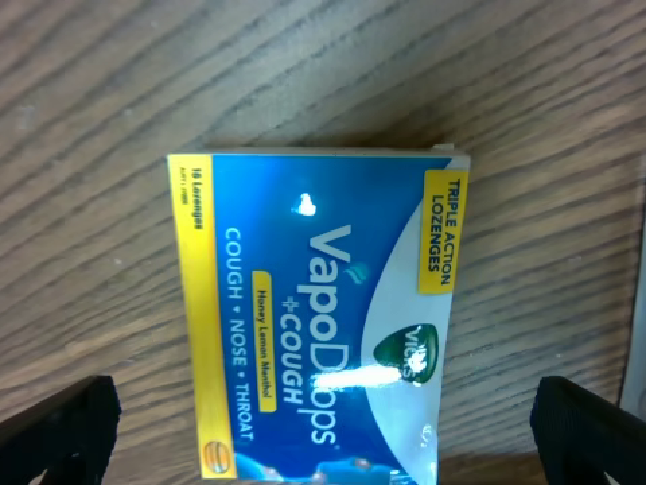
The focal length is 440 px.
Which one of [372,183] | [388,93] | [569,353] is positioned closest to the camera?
[372,183]

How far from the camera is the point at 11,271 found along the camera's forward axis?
0.164 meters

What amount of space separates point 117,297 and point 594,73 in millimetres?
177

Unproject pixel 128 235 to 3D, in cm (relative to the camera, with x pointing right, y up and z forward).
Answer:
(-7.0, 0.3, 15.6)

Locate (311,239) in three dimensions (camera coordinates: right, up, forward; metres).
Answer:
(-0.003, 0.001, 0.119)

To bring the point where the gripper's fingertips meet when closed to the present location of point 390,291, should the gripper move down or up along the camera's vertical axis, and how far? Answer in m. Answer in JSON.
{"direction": "up", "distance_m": 0.021}

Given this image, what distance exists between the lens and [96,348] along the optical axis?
6.77 inches

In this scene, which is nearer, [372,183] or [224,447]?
[372,183]

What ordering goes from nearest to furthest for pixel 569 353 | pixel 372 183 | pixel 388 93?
pixel 372 183
pixel 388 93
pixel 569 353

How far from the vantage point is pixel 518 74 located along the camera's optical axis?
13.1 centimetres

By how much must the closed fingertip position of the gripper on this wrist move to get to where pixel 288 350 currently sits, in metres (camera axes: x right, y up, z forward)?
(-0.009, 0.002, 0.035)

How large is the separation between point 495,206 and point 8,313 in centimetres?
18.7

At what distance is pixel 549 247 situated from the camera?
147mm

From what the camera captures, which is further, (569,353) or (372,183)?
(569,353)

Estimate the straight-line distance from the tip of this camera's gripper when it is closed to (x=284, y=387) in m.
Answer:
0.042

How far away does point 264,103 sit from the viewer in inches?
5.46

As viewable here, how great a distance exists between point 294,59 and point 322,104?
0.62 inches

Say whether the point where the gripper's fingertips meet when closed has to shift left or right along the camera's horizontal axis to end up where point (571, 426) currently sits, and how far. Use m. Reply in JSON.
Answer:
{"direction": "right", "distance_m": 0.047}

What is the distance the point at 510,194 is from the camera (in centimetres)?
14.2

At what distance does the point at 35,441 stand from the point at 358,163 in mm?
89

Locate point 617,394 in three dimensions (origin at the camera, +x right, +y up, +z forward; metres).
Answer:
(0.109, -0.056, 0.162)

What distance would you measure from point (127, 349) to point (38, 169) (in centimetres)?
7.4

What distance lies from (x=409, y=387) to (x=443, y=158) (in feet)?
0.222

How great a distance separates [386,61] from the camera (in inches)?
5.21

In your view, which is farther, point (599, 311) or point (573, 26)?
point (599, 311)

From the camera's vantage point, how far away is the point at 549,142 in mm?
136

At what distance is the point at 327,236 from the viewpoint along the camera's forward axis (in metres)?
0.119
